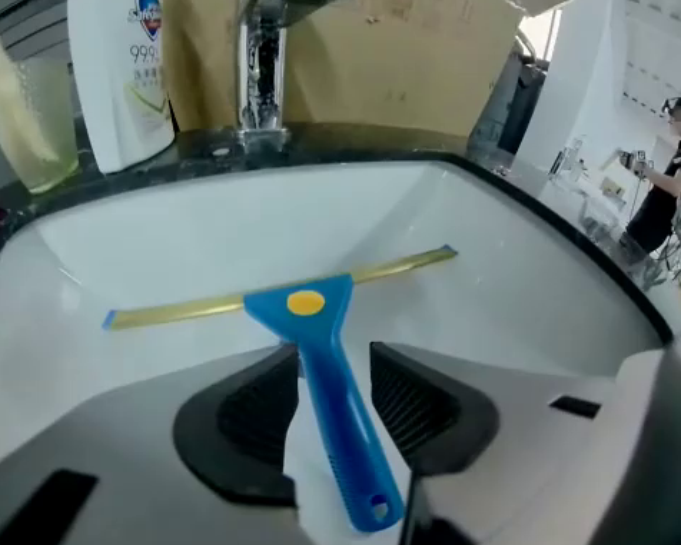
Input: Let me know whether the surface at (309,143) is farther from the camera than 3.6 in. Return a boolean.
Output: True
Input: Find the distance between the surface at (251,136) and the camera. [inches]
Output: 6.0 in
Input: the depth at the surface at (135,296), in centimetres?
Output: 13.5 cm
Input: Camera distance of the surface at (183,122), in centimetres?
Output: 16.2 cm
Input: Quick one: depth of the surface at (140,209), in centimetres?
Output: 10.9 cm
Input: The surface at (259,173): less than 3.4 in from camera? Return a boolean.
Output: False
